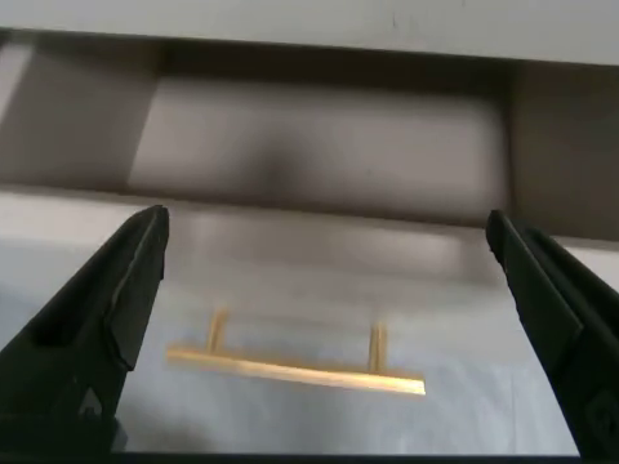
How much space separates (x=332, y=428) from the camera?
0.599 meters

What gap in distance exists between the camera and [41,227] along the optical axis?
0.566 feet

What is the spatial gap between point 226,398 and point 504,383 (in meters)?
0.405

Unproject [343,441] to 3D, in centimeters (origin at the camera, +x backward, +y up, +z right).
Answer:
(-59.3, -29.5, 4.8)

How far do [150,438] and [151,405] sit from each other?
4.6cm

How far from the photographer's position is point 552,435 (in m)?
0.585

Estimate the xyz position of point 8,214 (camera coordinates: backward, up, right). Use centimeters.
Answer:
(-17.6, 0.7, -12.8)

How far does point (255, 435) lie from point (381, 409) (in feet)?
0.600

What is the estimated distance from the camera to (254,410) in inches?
24.13

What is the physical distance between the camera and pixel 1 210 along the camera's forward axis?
0.578 feet

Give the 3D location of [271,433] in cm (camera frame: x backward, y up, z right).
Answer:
(-60.1, -28.9, -5.5)

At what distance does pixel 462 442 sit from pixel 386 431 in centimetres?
10.4

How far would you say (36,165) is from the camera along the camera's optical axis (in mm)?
253

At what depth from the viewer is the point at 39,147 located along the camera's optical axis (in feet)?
0.832

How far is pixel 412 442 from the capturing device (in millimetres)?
588

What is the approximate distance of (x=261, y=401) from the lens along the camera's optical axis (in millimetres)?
617
